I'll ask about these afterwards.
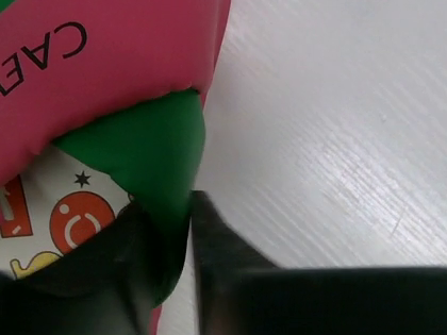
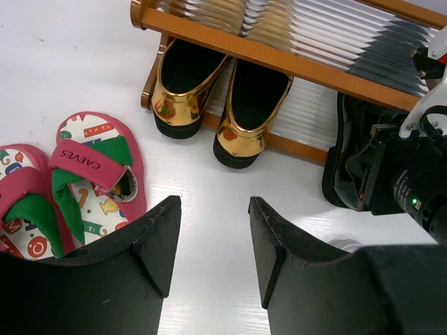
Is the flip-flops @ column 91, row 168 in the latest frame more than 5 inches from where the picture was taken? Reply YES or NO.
YES
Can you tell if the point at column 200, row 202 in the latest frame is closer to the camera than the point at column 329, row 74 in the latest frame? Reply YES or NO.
NO
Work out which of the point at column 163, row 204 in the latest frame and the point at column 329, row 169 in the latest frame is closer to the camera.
point at column 163, row 204 in the latest frame
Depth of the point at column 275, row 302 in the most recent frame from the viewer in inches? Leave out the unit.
3.1
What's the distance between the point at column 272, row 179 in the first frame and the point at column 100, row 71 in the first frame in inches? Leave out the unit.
4.4
